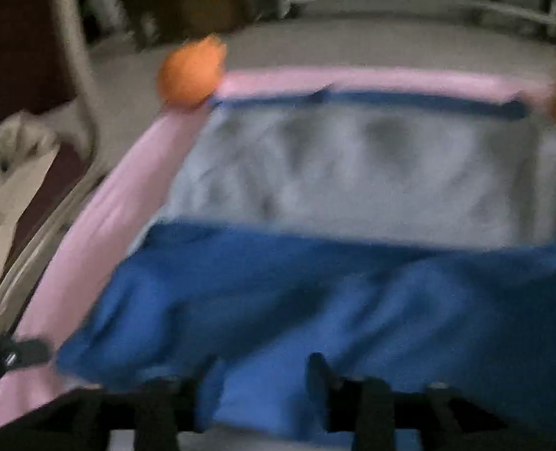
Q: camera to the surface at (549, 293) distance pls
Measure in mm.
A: 222
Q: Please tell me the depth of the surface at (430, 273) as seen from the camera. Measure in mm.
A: 262
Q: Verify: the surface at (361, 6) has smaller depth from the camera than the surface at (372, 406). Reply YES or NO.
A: NO.
